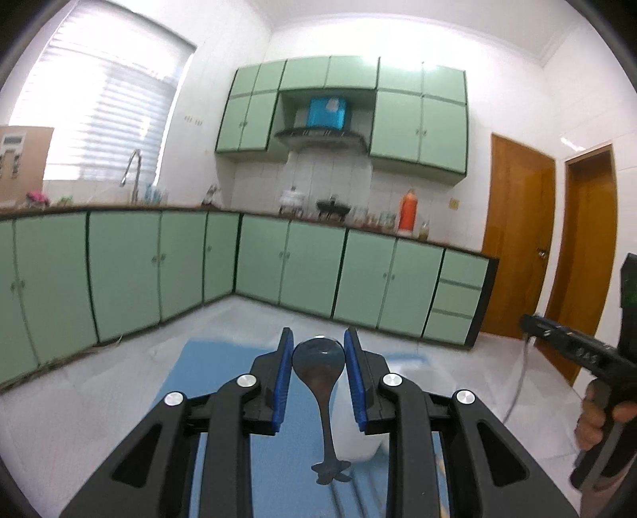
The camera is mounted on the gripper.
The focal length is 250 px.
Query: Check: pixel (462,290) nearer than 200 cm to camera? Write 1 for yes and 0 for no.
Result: 1
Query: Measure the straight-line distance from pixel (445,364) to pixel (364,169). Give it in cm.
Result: around 182 cm
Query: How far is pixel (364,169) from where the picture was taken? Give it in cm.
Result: around 216 cm
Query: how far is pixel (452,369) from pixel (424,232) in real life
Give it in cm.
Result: around 101 cm
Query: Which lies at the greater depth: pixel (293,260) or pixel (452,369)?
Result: pixel (293,260)
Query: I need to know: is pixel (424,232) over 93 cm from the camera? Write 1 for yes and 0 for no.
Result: 1
